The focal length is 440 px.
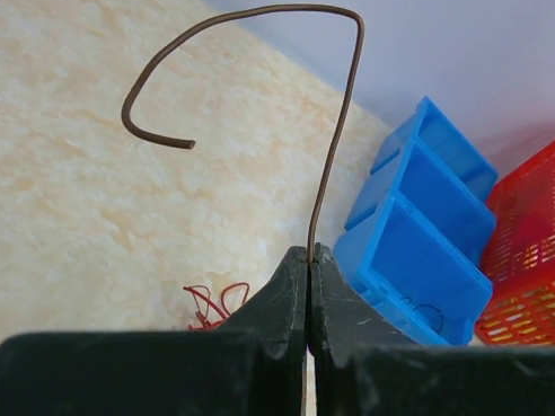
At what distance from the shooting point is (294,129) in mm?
688

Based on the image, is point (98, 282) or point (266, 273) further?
point (266, 273)

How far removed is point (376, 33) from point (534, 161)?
40.3 centimetres

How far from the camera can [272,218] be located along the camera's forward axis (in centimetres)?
57.0

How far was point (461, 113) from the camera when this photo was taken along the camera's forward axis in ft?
2.791

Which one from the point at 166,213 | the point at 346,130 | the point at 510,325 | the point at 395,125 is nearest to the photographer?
the point at 166,213

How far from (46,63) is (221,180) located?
0.228m

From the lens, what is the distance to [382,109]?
86.2cm

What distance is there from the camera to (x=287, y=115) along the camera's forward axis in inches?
27.25

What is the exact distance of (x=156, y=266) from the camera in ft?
1.471

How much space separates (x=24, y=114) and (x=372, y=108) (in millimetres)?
611

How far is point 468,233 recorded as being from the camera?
0.706 meters

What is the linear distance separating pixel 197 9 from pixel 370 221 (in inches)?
17.16

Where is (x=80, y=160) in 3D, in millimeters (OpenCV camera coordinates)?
(-198, -48, 458)

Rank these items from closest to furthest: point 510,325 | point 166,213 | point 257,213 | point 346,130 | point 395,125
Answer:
1. point 166,213
2. point 257,213
3. point 510,325
4. point 346,130
5. point 395,125

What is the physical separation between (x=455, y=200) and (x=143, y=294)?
0.489 metres

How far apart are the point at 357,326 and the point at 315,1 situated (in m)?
0.723

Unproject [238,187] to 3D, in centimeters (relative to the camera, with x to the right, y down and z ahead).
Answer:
(-4.8, -2.6, 56.1)

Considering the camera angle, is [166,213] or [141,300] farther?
[166,213]

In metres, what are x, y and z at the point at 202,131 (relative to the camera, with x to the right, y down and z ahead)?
(-0.096, -0.099, 0.573)

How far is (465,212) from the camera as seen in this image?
27.00 inches

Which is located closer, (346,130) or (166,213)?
(166,213)

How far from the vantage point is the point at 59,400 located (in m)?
0.032
